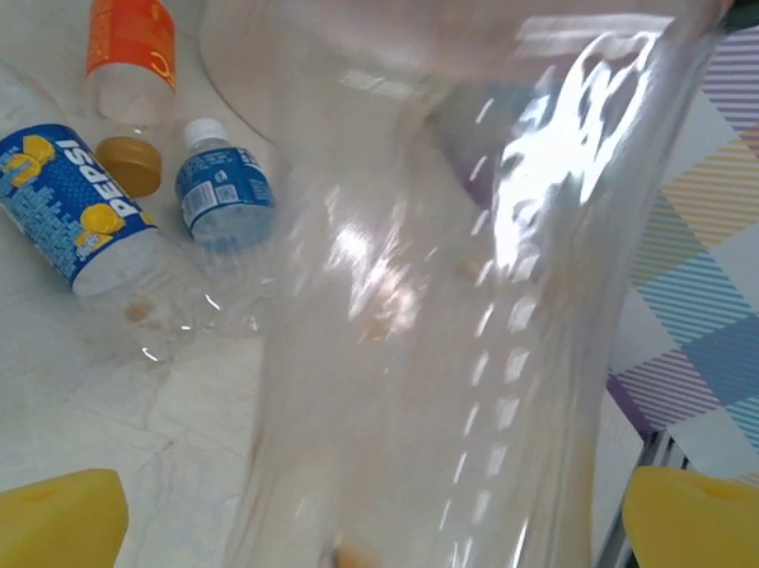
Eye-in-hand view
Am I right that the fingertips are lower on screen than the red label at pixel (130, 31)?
Yes.
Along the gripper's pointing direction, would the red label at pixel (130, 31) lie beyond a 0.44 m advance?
No.
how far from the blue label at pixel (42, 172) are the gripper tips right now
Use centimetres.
The distance from the fingertips to the blue label at pixel (42, 172) is 25.7 cm.
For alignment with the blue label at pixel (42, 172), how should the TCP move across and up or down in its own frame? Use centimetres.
Aligning the claw with the blue label at pixel (42, 172) in gripper coordinates takes 17.0 cm to the left and 2.3 cm up.
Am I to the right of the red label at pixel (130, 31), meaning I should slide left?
Yes.
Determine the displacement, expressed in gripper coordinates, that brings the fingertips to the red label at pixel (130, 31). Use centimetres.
In the end effector's own frame, reaching the red label at pixel (130, 31) takes a move of 16.4 cm to the left, 9.4 cm up and 31.8 cm forward.
